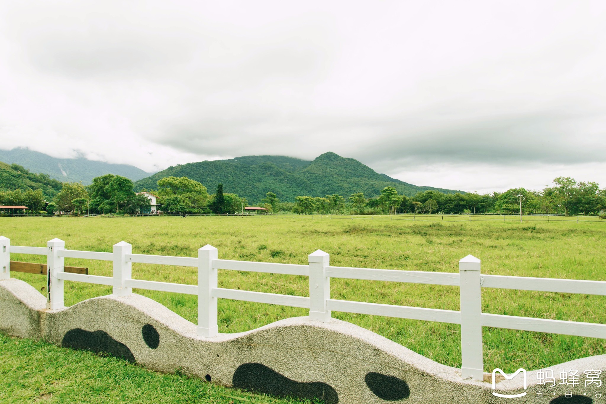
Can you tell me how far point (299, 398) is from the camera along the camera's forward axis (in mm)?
3176

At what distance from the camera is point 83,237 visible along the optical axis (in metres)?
20.3

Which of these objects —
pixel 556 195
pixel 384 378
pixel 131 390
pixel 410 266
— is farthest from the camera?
pixel 556 195

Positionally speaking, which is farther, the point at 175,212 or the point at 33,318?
the point at 175,212

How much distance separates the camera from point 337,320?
10.7ft

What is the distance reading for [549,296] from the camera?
24.1 feet

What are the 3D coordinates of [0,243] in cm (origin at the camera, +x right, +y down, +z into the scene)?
(-524, 72, 546)

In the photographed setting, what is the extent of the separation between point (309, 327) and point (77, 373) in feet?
10.1

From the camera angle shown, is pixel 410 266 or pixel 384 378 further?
pixel 410 266

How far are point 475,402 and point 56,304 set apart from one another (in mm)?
5695

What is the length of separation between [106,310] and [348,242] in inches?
553

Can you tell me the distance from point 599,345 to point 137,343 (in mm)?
6591

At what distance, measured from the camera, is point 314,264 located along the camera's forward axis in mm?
3139

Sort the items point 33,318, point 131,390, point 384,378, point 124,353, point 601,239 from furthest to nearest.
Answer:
point 601,239, point 33,318, point 124,353, point 131,390, point 384,378

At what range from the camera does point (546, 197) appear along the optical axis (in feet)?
228

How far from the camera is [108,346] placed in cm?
426

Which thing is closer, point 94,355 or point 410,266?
point 94,355

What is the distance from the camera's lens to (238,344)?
3469 millimetres

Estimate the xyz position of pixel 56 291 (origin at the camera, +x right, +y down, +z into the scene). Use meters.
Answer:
(-3.81, 1.38, 4.86)

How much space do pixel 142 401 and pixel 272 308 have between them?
143 inches

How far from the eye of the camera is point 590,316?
19.4ft

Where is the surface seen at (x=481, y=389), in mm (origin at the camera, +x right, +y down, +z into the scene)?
(1424, 1494, 2512)

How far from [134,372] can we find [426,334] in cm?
435
